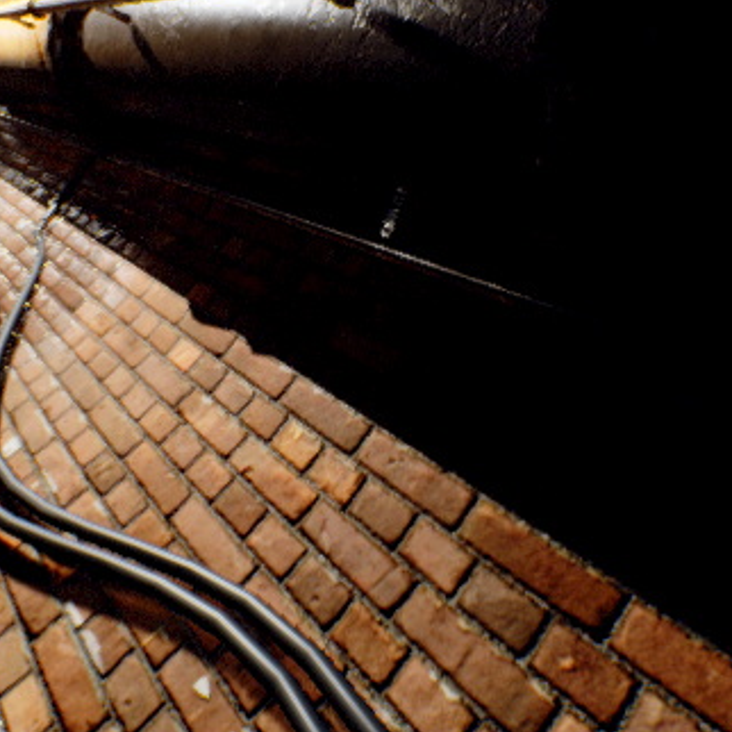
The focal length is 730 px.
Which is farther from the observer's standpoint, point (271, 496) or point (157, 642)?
point (271, 496)

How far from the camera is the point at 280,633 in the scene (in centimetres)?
137

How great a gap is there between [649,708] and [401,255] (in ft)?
2.46

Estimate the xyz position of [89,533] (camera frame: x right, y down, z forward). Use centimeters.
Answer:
(-64, 37, 171)

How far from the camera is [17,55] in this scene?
2.80 metres

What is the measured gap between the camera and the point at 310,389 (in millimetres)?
1798

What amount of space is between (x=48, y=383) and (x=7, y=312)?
0.75 m

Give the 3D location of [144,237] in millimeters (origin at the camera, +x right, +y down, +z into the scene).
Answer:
(-867, -512, 2751)

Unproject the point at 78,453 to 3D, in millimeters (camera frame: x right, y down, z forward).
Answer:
(-817, 232, 2080)

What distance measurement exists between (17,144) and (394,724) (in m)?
4.50

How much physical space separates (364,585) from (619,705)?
0.48 metres

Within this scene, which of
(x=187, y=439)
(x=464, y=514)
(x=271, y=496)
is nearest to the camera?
(x=464, y=514)

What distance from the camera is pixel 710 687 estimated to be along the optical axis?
1.07 metres

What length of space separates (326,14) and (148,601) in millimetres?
1238

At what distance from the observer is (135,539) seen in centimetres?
165

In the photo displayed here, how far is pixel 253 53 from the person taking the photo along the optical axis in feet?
4.36

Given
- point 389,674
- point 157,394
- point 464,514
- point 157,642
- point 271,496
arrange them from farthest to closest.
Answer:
point 157,394 → point 271,496 → point 157,642 → point 464,514 → point 389,674

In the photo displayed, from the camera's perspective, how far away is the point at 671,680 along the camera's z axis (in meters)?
1.10

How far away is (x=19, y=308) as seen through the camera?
9.18 ft

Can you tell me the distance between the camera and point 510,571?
1.30 meters

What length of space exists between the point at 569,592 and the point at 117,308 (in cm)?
189

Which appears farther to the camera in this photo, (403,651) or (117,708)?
(117,708)
